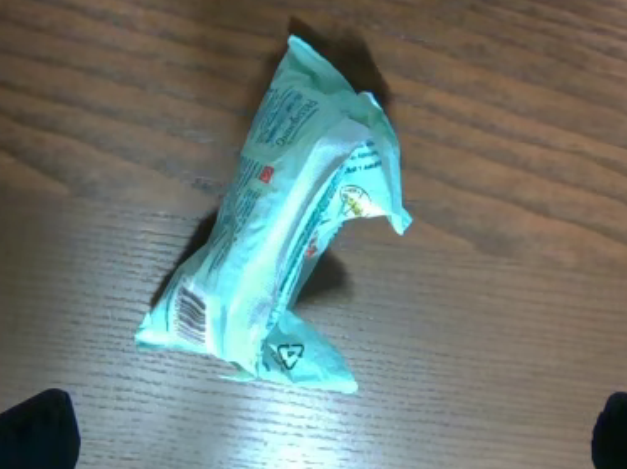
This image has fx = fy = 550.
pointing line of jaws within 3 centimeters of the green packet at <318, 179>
Yep.
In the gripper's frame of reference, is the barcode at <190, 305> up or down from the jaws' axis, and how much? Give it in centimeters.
Down 3.0 centimeters.
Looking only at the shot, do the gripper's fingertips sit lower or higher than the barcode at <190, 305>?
Lower.
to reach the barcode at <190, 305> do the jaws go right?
Nope.
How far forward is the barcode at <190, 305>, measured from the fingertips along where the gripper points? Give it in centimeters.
Approx. 8.1 centimeters.
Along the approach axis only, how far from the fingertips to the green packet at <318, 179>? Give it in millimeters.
Approx. 87 millimeters.
